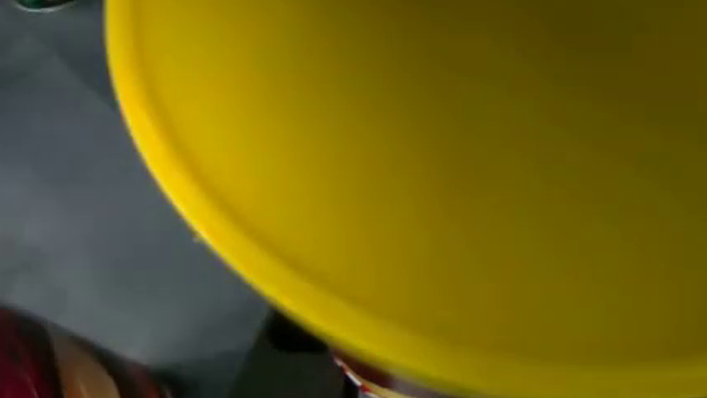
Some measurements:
> Does the spot at (x=54, y=112) sit beyond the 0.5 metres mark from the camera?
No
> I want to know how far the spot at (x=232, y=295) is from the camera. (in m)
Approx. 0.302 metres
> From where the camera stands, is the spot at (x=28, y=182) or the spot at (x=171, y=285) closer?
The spot at (x=171, y=285)
> Please estimate how far the spot at (x=232, y=295) lies from the spot at (x=171, y=285). (in m)
Approx. 0.036 metres
